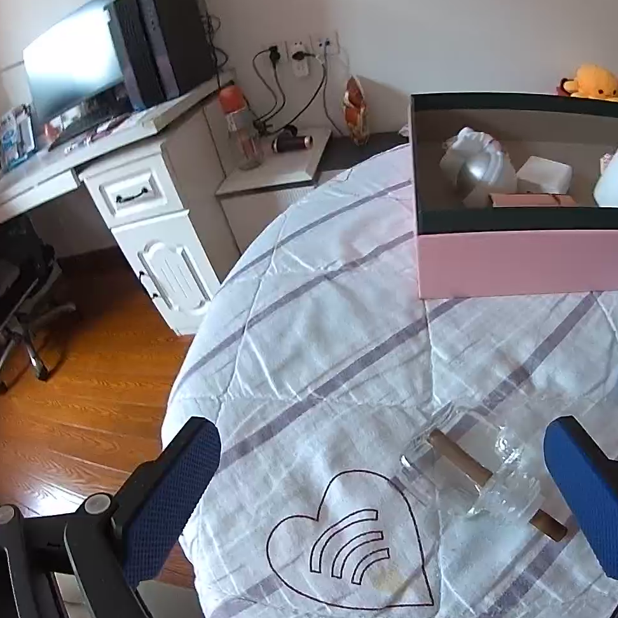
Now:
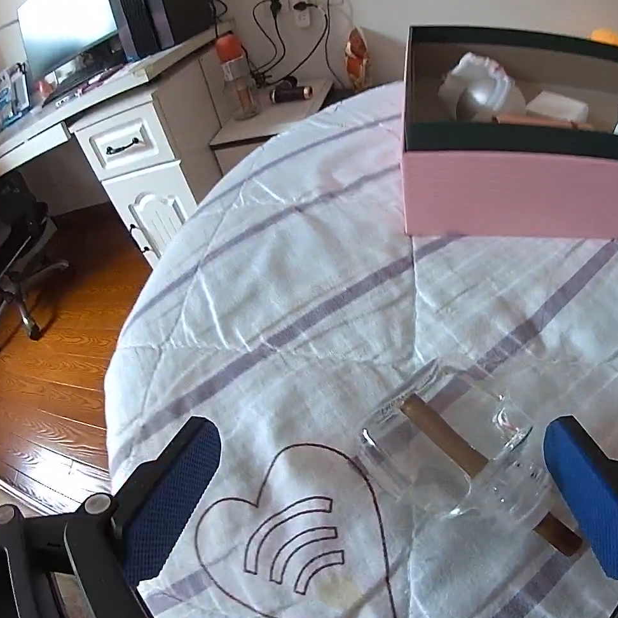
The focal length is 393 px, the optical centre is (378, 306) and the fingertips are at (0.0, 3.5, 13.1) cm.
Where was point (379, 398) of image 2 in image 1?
[409, 433]
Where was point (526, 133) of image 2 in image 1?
[517, 213]
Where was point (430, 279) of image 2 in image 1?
[441, 337]
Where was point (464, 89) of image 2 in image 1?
[463, 163]
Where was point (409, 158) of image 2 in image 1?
[421, 239]
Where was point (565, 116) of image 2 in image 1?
[550, 185]
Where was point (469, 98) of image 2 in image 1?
[467, 173]
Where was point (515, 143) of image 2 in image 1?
[509, 223]
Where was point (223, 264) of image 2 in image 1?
[268, 328]
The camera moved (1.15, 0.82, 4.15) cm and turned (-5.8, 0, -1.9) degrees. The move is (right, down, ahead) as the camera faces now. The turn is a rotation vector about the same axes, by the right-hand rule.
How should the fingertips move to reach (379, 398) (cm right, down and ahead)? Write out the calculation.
Same point in image 1: (409, 433)
Lens distortion: small
Corrected for the turn = (409, 433) rotated by (5.8, 0, 1.9) degrees = (405, 391)
Parallax in x = 405 - 379 = 26 px
Pixels from centre = 405 - 378 = 27 px
Depth = (focal length * move right - pixels from centre * move ahead) / parallax = (393 * 1.15 - 27 * 4.15) / 26 = (451.95 - 112.05) / 26 = 339.9 / 26 = 13.1 cm
Right of the camera = (x - centre x) * depth / focal length = (379 - 378) * 13.1 / 393 = 0.0 cm
Down from the camera = (y - centre y) * depth / focal length = (398 - 306) * 13.1 / 393 = 3.1 cm
Offset = (right, down, depth) - fingertips = (0.0, 3.1, 13.1) - (0.0, 3.5, 13.1) = (0.0, -0.4, 0.0) cm
Is that point where the fingertips would close? yes
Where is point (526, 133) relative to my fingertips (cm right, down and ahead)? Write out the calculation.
Same point in image 1: (517, 213)
Lens distortion: too large to triangulate
Depth ≈ 14.5 cm
Right of the camera ≈ 6.2 cm
Down from the camera ≈ -7.3 cm
Offset = (right, down, depth) - fingertips = (6.2, -7.3, 14.5) - (0.0, 3.5, 13.1) = (6.2, -10.8, 1.4) cm
Is that point where the fingertips would close? no
